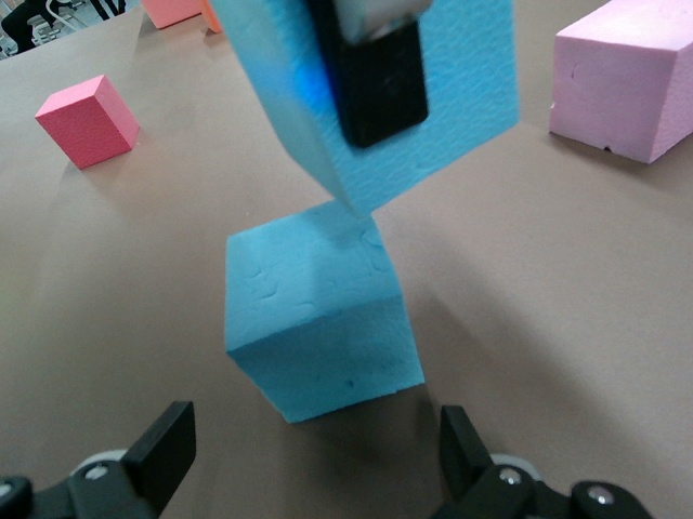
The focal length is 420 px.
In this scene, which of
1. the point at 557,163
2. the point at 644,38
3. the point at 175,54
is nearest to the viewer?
the point at 644,38

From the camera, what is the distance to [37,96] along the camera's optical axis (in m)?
0.686

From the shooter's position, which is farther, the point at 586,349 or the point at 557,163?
the point at 557,163

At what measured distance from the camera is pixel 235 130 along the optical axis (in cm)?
39.3

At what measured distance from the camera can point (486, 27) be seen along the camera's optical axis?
0.305 ft

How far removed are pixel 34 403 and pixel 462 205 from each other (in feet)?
0.851

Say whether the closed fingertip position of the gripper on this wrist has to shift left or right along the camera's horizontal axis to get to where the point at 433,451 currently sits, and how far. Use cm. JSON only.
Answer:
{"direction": "right", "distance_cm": 4.2}

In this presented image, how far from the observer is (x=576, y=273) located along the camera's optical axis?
19.1 centimetres

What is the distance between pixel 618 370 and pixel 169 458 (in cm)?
16.1

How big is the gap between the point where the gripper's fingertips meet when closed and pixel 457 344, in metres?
0.065

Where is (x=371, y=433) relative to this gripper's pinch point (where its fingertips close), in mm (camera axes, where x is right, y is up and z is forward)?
(20, -8, 2)

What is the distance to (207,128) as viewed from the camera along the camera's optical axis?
0.415 meters

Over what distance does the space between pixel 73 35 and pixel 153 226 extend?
1015 millimetres

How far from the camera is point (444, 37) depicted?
0.297 ft

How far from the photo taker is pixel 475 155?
0.272 metres

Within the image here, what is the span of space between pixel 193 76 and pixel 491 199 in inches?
18.20

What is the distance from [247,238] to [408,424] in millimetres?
98

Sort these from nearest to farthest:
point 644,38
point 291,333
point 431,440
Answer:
point 291,333 → point 431,440 → point 644,38

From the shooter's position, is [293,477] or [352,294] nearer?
[352,294]

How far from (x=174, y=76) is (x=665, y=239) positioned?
0.584 meters

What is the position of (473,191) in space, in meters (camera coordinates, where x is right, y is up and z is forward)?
(0.074, 0.041, 0.248)

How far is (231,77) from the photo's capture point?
500 mm

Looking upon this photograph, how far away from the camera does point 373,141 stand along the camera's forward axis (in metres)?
0.094

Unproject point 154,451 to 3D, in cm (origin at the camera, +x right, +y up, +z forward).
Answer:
(-5.6, -5.4, 11.8)

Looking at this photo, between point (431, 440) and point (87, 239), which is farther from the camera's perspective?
point (87, 239)

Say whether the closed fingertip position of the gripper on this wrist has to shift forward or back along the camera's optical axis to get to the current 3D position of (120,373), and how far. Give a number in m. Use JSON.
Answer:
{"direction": "forward", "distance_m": 0.058}

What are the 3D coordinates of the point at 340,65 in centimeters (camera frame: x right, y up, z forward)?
(-0.2, 3.8, 8.2)
